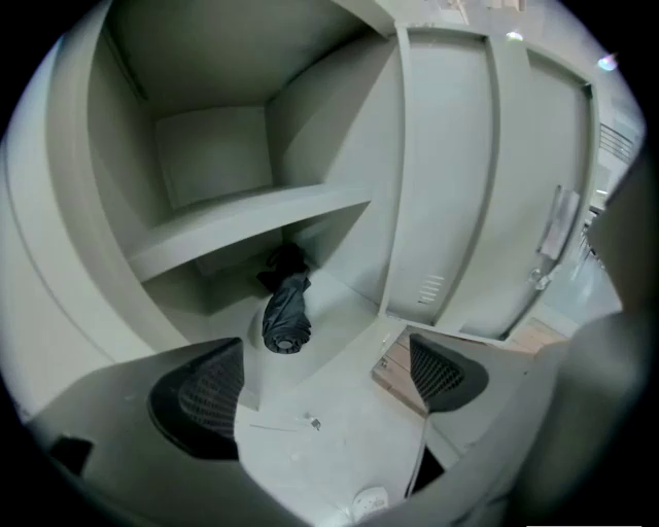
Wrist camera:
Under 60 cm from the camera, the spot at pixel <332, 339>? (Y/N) Y
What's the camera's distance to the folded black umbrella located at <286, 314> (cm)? 22 cm
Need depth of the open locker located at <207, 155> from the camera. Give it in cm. 28 cm
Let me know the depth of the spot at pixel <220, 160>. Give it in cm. 31 cm
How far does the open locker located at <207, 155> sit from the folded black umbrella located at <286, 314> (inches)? 17 in
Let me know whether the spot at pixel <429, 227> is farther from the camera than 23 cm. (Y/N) N
